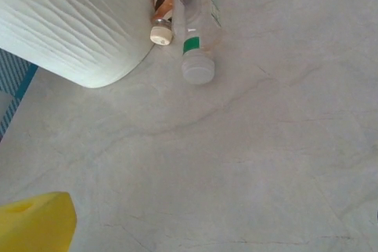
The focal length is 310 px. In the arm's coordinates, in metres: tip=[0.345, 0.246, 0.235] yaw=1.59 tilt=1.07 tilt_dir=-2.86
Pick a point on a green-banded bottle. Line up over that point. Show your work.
Green-banded bottle: at (196, 30)
Where the gripper would land: (336, 250)
Error right in the picture ≈ -0.118 m
Error up in the picture ≈ 0.255 m
Picture right, in the arm's axes = (cos(yaw), sin(yaw)) = (cos(1.59), sin(1.59)) = (-0.019, 1.000)
Picture up, in the arm's axes = (-sin(yaw), cos(yaw)) = (-1.000, -0.019)
Move = error right × picture right + error up × picture up = -0.118 × (-0.019, 1.000) + 0.255 × (-1.000, -0.019) = (-0.253, -0.123) m
Target = tip + move = (0.345, 0.246) + (-0.253, -0.123) = (0.092, 0.123) m
Length of the move = √((-0.253)² + (-0.123)²) = 0.281 m
Lined up to begin with (within 0.02 m)? 0.281 ≥ 0.02, so no
